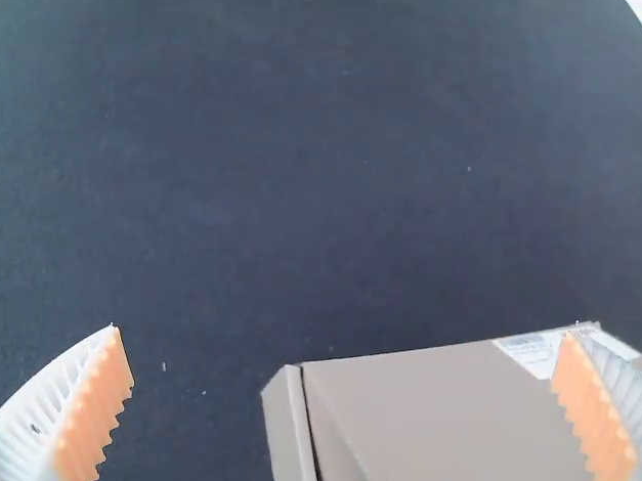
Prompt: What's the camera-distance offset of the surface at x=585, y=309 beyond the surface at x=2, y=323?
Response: 4.2 inches.

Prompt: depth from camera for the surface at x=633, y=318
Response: 15.8 inches.

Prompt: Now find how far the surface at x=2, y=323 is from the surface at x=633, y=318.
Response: 18.4 inches.

